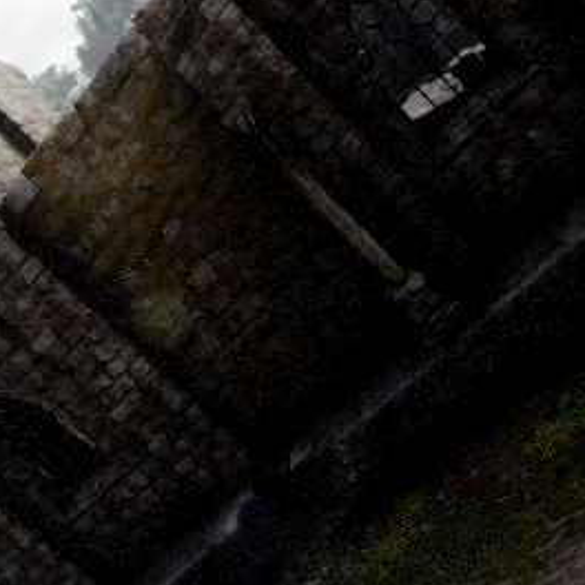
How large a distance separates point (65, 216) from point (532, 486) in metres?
8.77

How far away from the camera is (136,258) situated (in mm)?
12816

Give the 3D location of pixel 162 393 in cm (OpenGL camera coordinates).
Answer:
(-249, -194, -1310)

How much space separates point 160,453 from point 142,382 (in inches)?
58.6

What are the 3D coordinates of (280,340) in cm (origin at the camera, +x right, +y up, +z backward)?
(-29, -95, -1322)

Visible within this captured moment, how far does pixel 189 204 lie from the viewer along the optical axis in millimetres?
12605

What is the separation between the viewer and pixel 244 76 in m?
11.8

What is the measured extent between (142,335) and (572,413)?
735cm

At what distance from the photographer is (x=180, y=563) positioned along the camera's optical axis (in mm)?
13006

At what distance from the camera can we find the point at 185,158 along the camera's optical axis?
40.7 ft

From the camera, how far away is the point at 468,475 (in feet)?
35.1

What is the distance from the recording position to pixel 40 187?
1249 centimetres

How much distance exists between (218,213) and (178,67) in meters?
2.40

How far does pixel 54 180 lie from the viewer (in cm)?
1247

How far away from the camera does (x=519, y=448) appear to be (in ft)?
33.9

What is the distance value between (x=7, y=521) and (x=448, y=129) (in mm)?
11200

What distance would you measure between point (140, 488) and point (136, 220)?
5.43 metres

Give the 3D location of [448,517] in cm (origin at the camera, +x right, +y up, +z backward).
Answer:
(219, -326, -1012)
